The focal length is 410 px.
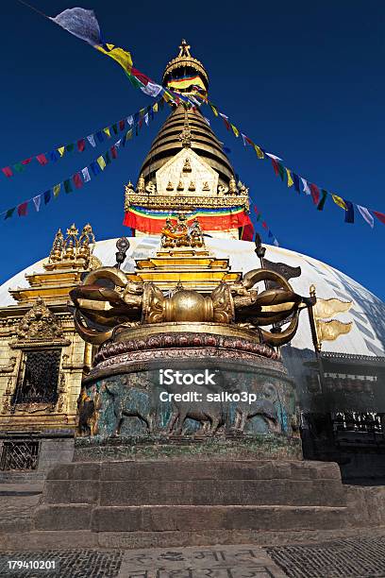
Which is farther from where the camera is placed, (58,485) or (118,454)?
(118,454)

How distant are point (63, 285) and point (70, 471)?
36.0 feet

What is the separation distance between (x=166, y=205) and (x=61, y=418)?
60.1 feet

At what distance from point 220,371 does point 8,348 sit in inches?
386

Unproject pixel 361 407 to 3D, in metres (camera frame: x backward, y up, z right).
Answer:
(-12.55, -3.64, 5.21)

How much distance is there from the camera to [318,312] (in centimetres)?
1514

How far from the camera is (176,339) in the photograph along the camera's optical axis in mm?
4145

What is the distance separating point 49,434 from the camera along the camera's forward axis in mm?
9297

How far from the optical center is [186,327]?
14.6 feet

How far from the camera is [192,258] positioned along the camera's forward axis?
585 inches

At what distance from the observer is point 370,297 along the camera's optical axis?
19.1 metres

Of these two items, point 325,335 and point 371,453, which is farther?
point 325,335

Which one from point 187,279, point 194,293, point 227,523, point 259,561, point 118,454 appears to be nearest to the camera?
point 259,561

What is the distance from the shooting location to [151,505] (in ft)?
9.37

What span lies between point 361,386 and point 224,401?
10521 millimetres

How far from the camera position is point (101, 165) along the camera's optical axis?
1470 cm

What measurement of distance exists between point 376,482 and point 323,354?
4.94 metres

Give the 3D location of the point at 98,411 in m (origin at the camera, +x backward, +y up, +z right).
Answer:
(-4.03, -1.21, -0.93)

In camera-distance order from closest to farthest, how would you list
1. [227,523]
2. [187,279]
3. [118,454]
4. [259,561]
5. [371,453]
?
[259,561]
[227,523]
[118,454]
[371,453]
[187,279]

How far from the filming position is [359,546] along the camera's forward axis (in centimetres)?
265

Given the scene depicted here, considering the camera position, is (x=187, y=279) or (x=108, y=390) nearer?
(x=108, y=390)

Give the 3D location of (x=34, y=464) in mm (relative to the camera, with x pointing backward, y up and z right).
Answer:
(-9266, -3975, -3590)

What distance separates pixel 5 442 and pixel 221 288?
7.50 metres
